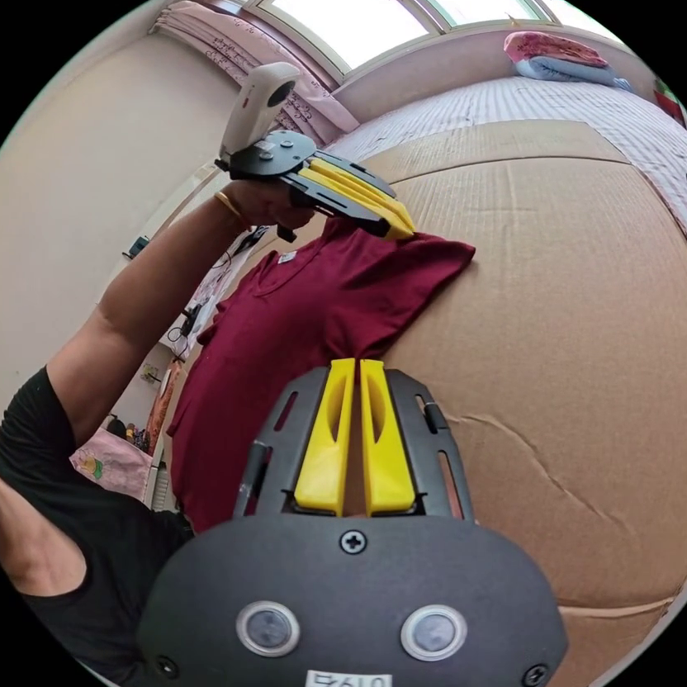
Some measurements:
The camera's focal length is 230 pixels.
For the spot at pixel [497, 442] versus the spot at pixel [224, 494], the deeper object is the spot at pixel [224, 494].
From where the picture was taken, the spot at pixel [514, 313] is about 16.3 centimetres away.
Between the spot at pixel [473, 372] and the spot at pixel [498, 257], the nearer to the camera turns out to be the spot at pixel [473, 372].
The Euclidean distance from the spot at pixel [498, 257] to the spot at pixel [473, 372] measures 13.0 centimetres.
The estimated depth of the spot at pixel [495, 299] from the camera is 18.1 centimetres.
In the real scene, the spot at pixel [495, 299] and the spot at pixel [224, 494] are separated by 41.6 centimetres, point to point.
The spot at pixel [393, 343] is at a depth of 22.7 centimetres.
